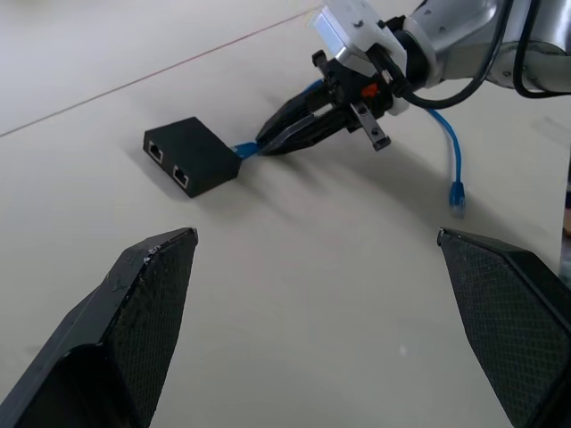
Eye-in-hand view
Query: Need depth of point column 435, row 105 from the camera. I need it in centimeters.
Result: 25.8 cm
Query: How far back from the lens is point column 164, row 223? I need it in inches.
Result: 8.5 in
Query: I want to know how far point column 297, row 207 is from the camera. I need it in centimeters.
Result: 25.4 cm
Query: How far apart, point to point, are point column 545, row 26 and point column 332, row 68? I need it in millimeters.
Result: 139 mm
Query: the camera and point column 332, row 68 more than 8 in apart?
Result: yep
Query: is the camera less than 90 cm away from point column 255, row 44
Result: yep
